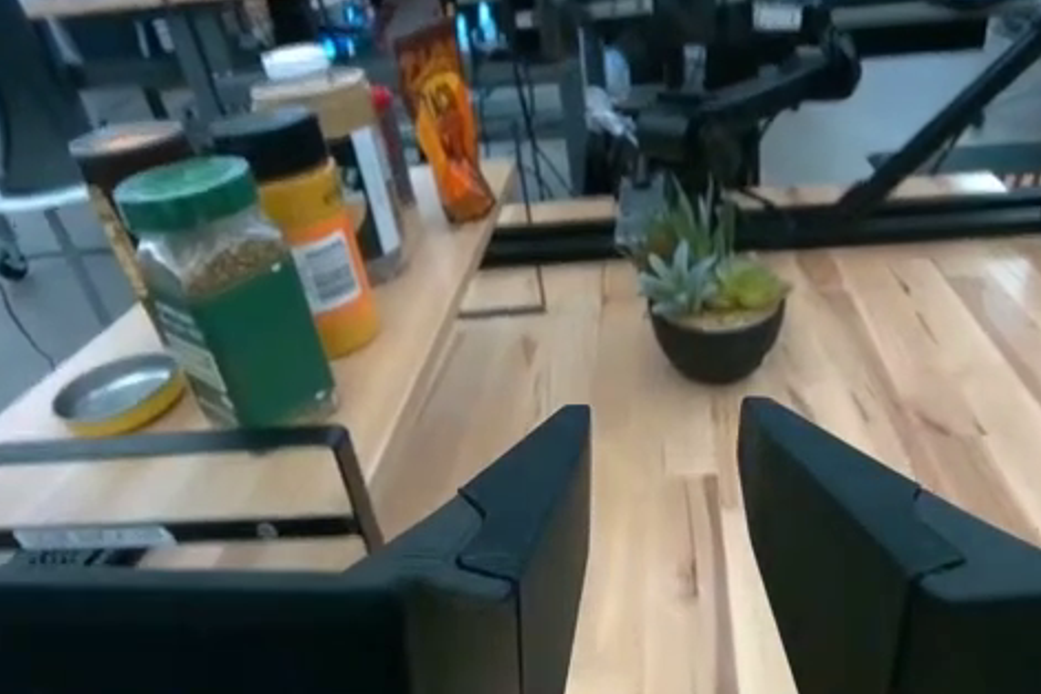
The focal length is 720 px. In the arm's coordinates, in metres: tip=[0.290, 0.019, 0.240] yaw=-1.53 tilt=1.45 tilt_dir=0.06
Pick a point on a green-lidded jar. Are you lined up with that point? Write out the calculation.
Green-lidded jar: at (211, 253)
Where the gripper would land if it went straight down: below the image
Error right in the image ≈ -0.149 m
Error up in the image ≈ 0.140 m
Image right, in the arm's axes = (cos(yaw), sin(yaw)) = (cos(-1.53), sin(-1.53)) = (0.041, -0.999)
Image up, in the arm's axes = (-sin(yaw), cos(yaw)) = (0.999, 0.041)
Move = error right × image right + error up × image up = -0.149 × (0.041, -0.999) + 0.140 × (0.999, 0.041) = (0.134, 0.155) m
Target = tip + move = (0.290, 0.019) + (0.134, 0.155) = (0.424, 0.174) m
Length of the move = √(0.134² + 0.155²) = 0.205 m
Lined up (within 0.02 m)? 0.205 ≥ 0.02, so no
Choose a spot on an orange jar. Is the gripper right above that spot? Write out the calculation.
Orange jar: at (270, 138)
Where the gripper would land if it went straight down: below the image
Error right in the image ≈ -0.149 m
Error up in the image ≈ 0.206 m
Image right, in the arm's axes = (cos(yaw), sin(yaw)) = (cos(-1.53), sin(-1.53)) = (0.041, -0.999)
Image up, in the arm's axes = (-sin(yaw), cos(yaw)) = (0.999, 0.041)
Move = error right × image right + error up × image up = -0.149 × (0.041, -0.999) + 0.206 × (0.999, 0.041) = (0.200, 0.157) m
Target = tip + move = (0.290, 0.019) + (0.200, 0.157) = (0.490, 0.176) m
Length of the move = √(0.200² + 0.157²) = 0.254 m
Lined up (within 0.02 m)? 0.254 ≥ 0.02, so no
